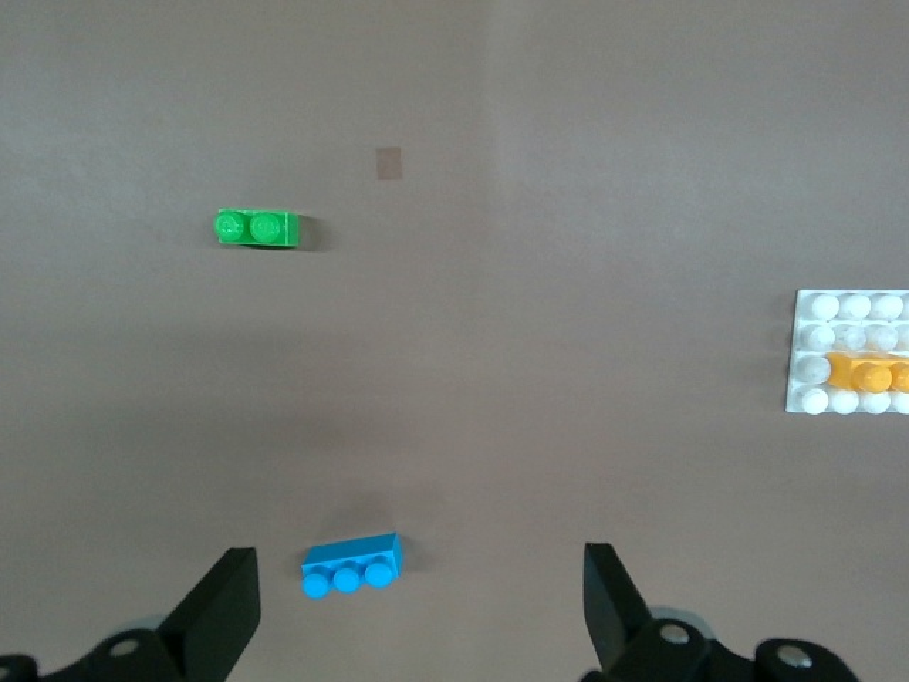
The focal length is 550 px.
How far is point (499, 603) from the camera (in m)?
0.605
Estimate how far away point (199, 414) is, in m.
0.564
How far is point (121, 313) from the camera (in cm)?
54.6
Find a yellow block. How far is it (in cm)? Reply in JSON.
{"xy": [857, 372], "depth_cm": 51.9}
